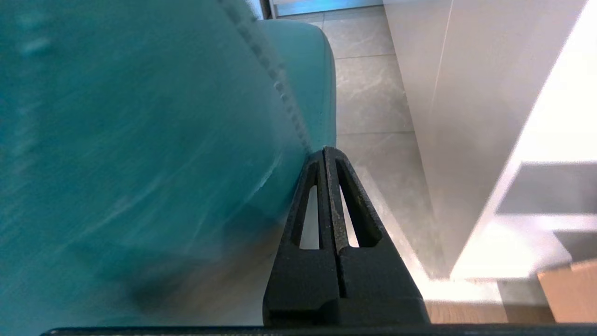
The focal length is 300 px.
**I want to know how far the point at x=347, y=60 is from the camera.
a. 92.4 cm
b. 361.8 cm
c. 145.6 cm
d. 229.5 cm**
c

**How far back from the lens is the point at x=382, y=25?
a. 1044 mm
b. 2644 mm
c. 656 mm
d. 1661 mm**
d

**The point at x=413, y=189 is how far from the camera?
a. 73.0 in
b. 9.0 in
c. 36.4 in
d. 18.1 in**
c

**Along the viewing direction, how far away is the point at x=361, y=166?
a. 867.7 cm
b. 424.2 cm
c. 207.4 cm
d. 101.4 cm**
d

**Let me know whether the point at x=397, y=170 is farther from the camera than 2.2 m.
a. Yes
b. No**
b

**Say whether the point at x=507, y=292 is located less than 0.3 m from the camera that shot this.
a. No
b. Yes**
a

